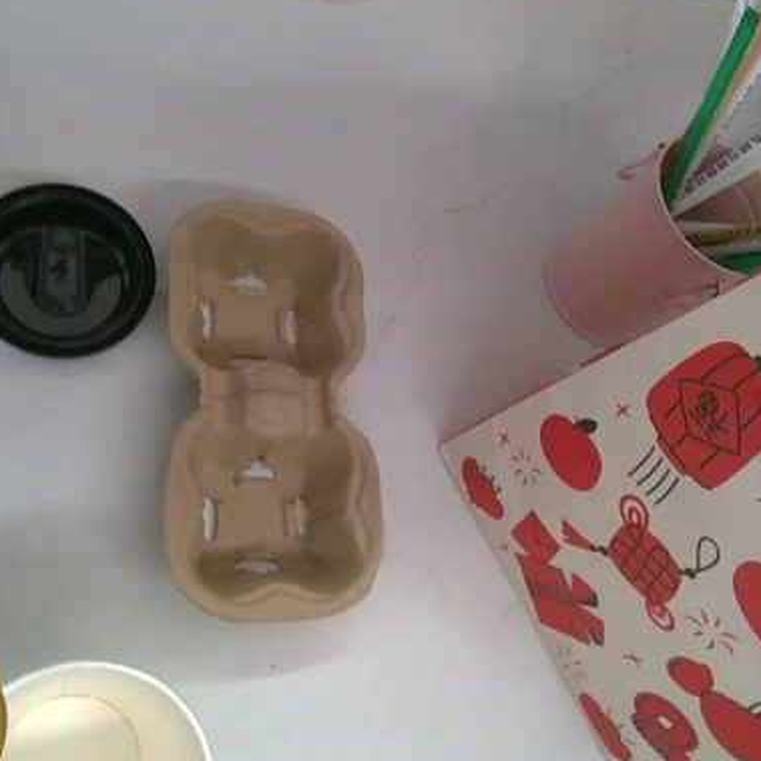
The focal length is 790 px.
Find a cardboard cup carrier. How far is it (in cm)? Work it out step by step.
Pixel: (274, 527)
Endpoints: (273, 207), (273, 619)
Span in pixels = 619 - 207 = 412 px
Physical span: about 21.0 cm
Distance from the camera = focal length * physical span / span in pixels = 790 * 21.0 / 412 = 40.3 cm
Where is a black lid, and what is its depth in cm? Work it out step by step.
Pixel: (55, 260)
Endpoints: (59, 185), (59, 356)
Span in pixels = 356 - 185 = 171 px
Physical span: about 8.7 cm
Distance from the camera = focal length * physical span / span in pixels = 790 * 8.7 / 171 = 40.2 cm
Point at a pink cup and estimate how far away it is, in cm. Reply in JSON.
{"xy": [623, 272], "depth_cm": 47.3}
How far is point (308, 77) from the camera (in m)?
0.514
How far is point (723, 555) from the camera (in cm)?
30.5
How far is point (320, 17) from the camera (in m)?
0.534
